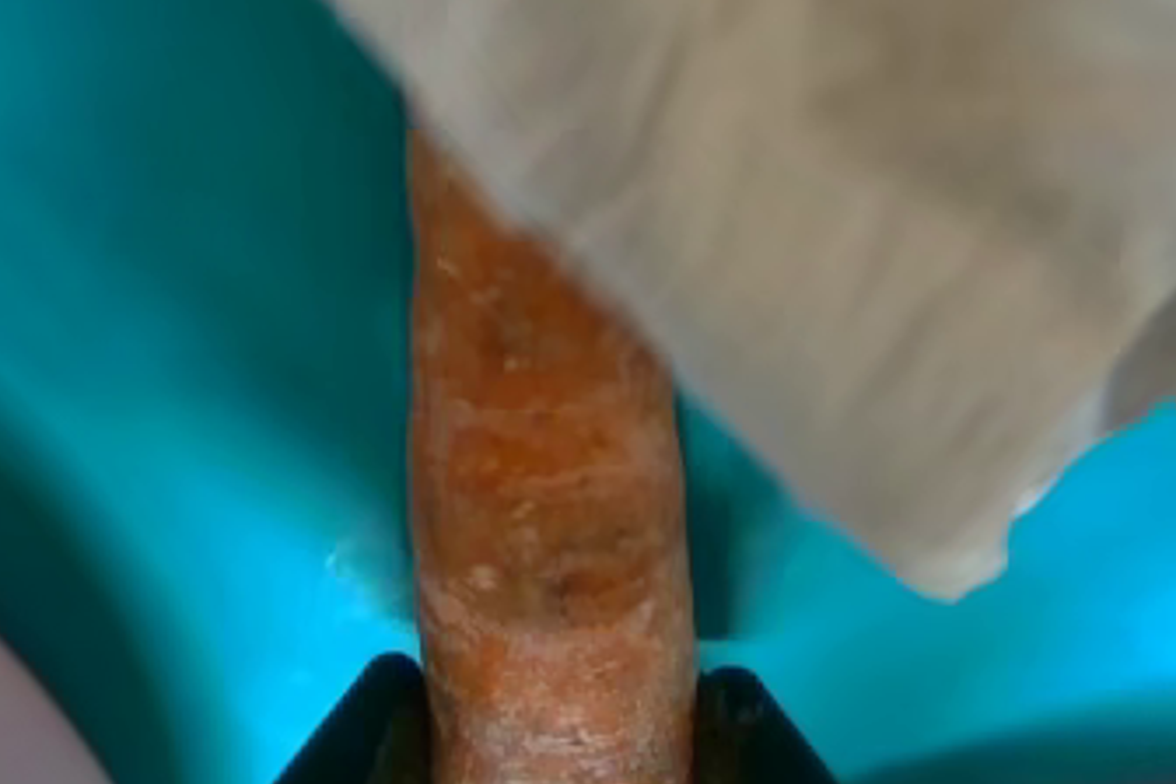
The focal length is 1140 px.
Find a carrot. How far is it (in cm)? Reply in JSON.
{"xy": [547, 474], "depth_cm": 7.6}
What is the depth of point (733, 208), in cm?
7.0
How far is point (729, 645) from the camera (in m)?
0.103
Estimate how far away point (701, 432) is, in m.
0.090
